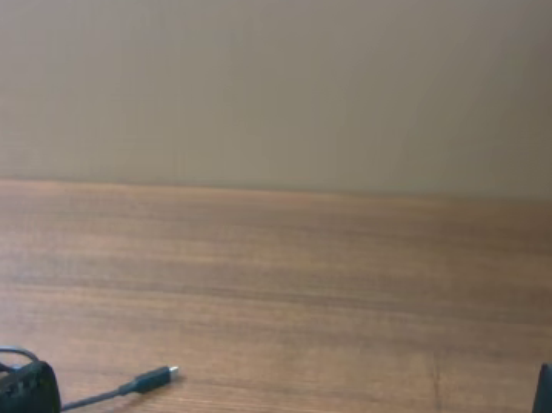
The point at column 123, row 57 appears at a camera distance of 60cm.
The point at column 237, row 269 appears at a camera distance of 48cm.
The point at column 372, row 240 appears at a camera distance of 52cm.
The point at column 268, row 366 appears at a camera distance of 36cm.
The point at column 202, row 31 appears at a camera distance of 57cm.
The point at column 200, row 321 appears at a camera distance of 41cm.
